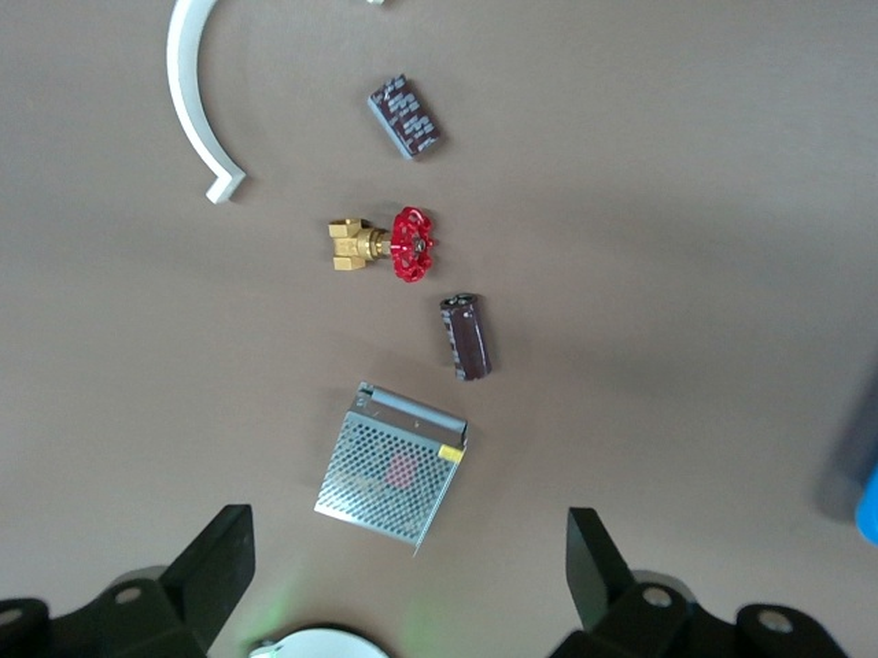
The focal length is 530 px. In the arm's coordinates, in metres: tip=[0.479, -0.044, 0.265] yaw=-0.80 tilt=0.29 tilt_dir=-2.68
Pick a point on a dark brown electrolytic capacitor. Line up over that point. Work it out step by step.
Dark brown electrolytic capacitor: pixel (461, 315)
Where the gripper would land: (459, 294)
Gap right in the picture ≈ 0.002 m
Gap up in the picture ≈ -0.012 m
Picture right, in the arm's axes = (cos(yaw), sin(yaw)) = (cos(-0.80), sin(-0.80)) = (0.697, -0.717)
Picture up, in the arm's axes = (-sin(yaw), cos(yaw)) = (0.717, 0.697)
Move = gap right × picture right + gap up × picture up = 0.002 × (0.697, -0.717) + (-0.012) × (0.717, 0.697) = (-0.007, -0.010) m
Target = tip + move = (0.479, -0.044) + (-0.007, -0.010) = (0.472, -0.054) m
Length of the move = √((-0.007)² + (-0.010)²) = 0.012 m
Lined up to begin with (within 0.02 m)? 0.012 < 0.02, so yes
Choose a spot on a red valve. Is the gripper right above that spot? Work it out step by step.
Red valve: pixel (409, 240)
Where the gripper would land: (459, 294)
Gap right in the picture ≈ -0.032 m
Gap up in the picture ≈ 0.048 m
Picture right, in the arm's axes = (cos(yaw), sin(yaw)) = (cos(-0.80), sin(-0.80)) = (0.697, -0.717)
Picture up, in the arm's axes = (-sin(yaw), cos(yaw)) = (0.717, 0.697)
Move = gap right × picture right + gap up × picture up = -0.032 × (0.697, -0.717) + 0.048 × (0.717, 0.697) = (0.012, 0.056) m
Target = tip + move = (0.479, -0.044) + (0.012, 0.056) = (0.491, 0.012) m
Length of the move = √(0.012² + 0.056²) = 0.057 m
Lined up (within 0.02 m)? 0.057 ≥ 0.02, so no
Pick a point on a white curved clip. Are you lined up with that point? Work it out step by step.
White curved clip: pixel (184, 69)
Where the gripper would land: (459, 294)
Gap right in the picture ≈ -0.182 m
Gap up in the picture ≈ 0.160 m
Picture right, in the arm's axes = (cos(yaw), sin(yaw)) = (cos(-0.80), sin(-0.80)) = (0.697, -0.717)
Picture up, in the arm's axes = (-sin(yaw), cos(yaw)) = (0.717, 0.697)
Move = gap right × picture right + gap up × picture up = -0.182 × (0.697, -0.717) + 0.160 × (0.717, 0.697) = (-0.012, 0.242) m
Target = tip + move = (0.479, -0.044) + (-0.012, 0.242) = (0.467, 0.198) m
Length of the move = √((-0.012)² + 0.242²) = 0.242 m
Lined up (within 0.02 m)? 0.242 ≥ 0.02, so no
